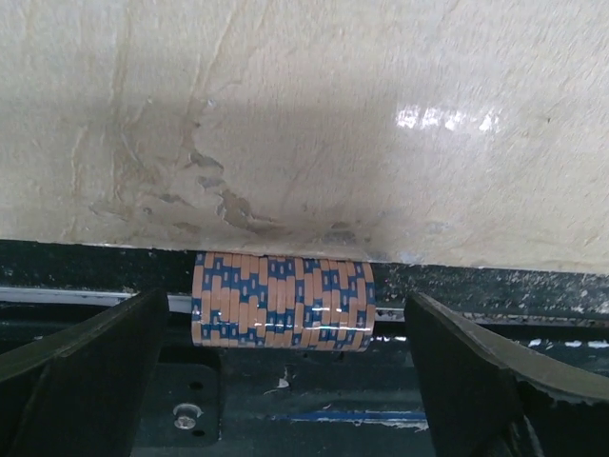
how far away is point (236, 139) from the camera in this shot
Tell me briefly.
0.131m from the camera.
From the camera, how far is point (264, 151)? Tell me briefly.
Approximately 0.134m.
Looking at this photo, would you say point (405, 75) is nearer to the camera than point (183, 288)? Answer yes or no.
yes
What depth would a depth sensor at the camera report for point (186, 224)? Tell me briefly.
Somewhere near 0.148m.
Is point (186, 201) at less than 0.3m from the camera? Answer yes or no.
yes
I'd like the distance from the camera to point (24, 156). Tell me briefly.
About 0.130m from the camera.
